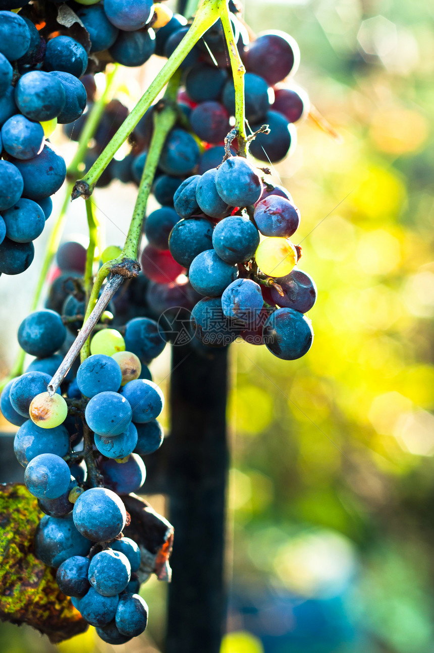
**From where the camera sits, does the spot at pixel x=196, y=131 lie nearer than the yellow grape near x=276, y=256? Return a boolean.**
false

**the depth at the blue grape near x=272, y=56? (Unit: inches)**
~9.7in

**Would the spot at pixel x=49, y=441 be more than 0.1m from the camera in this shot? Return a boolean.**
true

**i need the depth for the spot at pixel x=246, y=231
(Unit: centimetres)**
~20.1cm

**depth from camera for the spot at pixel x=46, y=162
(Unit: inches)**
~8.0in

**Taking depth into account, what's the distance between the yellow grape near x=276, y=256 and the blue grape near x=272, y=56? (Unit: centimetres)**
~8.0cm

